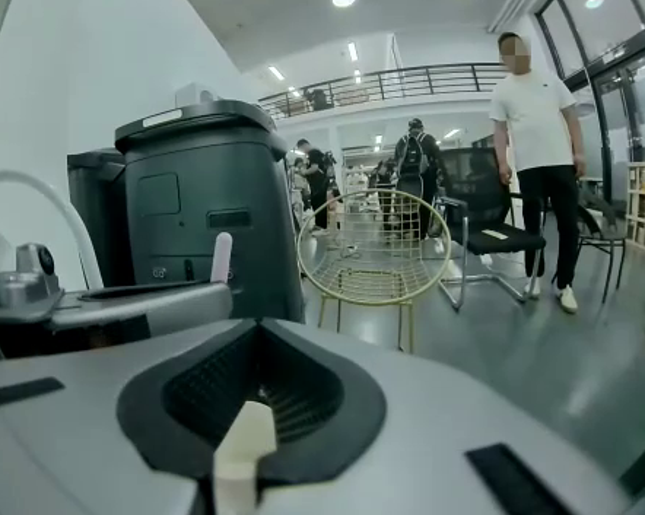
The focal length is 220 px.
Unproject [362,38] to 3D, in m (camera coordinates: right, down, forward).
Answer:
(1.327, -5.072, 3.843)

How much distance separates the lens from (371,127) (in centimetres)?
475.4

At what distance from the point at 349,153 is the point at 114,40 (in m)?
5.156

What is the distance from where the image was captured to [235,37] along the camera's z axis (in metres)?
3.322

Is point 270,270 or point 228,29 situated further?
point 228,29

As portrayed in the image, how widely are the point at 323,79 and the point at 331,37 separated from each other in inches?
43.50

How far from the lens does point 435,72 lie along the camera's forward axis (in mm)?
3886

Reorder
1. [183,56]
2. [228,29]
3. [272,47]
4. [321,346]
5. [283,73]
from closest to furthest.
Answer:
[321,346]
[183,56]
[228,29]
[272,47]
[283,73]

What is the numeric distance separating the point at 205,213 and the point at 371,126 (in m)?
5.327

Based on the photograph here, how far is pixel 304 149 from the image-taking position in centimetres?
303.9

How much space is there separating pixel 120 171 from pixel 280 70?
5925mm

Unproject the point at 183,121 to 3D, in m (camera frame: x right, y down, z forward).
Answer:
(-0.345, -0.344, 0.417)

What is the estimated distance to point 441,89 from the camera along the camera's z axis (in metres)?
4.068

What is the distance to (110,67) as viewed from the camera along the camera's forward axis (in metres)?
0.698

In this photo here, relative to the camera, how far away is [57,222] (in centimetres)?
30.7

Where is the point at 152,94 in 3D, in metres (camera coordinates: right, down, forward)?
(-1.352, -1.332, 1.139)

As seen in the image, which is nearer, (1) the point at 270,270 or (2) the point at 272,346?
(2) the point at 272,346

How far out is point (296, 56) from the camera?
4263mm

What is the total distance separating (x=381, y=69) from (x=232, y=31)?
3.763 meters

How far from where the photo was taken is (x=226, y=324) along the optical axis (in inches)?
3.91

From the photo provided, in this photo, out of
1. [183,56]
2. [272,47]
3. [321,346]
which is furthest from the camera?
[272,47]

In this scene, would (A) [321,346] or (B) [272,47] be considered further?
(B) [272,47]

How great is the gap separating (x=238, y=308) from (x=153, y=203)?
0.413 meters
